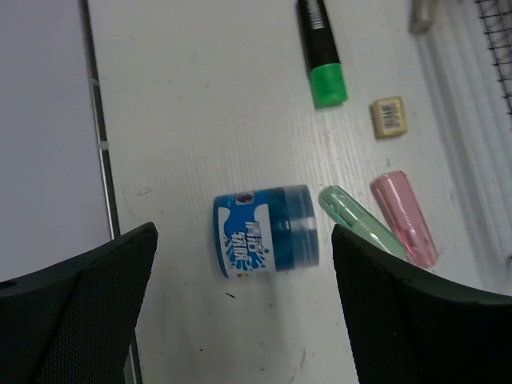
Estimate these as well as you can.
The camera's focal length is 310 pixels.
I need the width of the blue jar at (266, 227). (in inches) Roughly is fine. 3
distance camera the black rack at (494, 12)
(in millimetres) 277
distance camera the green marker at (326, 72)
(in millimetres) 267
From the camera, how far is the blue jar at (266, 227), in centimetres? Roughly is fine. 21
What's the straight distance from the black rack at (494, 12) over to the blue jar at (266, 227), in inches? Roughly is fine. 11
